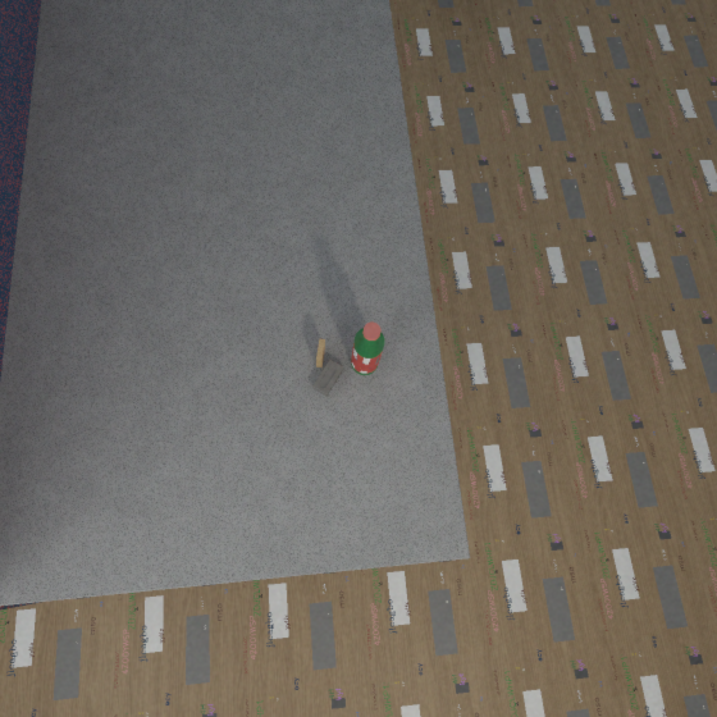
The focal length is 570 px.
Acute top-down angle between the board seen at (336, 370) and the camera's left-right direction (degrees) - 60 degrees
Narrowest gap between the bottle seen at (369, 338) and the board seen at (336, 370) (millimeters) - 18 mm
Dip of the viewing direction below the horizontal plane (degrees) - 71 degrees
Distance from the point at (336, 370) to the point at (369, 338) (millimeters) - 169 mm
